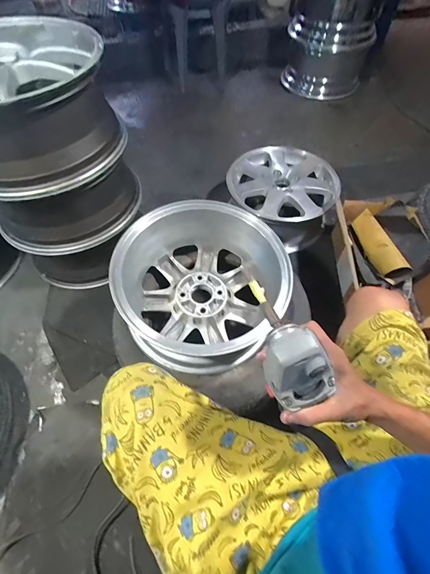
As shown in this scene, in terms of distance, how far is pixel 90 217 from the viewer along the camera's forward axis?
2.936 ft

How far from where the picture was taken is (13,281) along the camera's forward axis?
1042 millimetres

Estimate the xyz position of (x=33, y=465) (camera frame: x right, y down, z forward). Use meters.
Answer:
(-0.469, 0.461, 0.738)

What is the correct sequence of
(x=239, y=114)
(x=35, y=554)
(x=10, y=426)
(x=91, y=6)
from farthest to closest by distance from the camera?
(x=91, y=6)
(x=239, y=114)
(x=10, y=426)
(x=35, y=554)

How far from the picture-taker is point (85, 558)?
655mm

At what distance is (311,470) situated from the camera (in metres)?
0.41

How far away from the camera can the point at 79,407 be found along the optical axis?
0.81 metres

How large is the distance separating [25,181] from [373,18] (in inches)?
80.30

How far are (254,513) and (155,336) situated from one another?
33.0 cm

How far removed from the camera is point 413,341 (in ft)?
1.50

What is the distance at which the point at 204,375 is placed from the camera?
27.37 inches

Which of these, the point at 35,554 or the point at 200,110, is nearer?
the point at 35,554

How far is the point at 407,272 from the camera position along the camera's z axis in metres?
0.86

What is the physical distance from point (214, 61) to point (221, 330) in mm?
1691

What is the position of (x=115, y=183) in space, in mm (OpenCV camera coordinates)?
(-313, -326, 898)

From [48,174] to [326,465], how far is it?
2.658 ft

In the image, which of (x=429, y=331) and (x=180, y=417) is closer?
(x=180, y=417)

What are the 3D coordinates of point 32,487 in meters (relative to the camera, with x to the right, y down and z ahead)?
(-0.456, 0.501, 0.715)

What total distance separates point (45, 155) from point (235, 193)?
59.8 centimetres

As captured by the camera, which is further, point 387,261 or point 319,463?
point 387,261

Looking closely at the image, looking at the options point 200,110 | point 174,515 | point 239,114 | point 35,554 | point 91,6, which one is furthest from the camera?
point 91,6

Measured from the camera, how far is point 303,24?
5.493 feet

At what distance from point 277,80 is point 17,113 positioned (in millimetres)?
1768
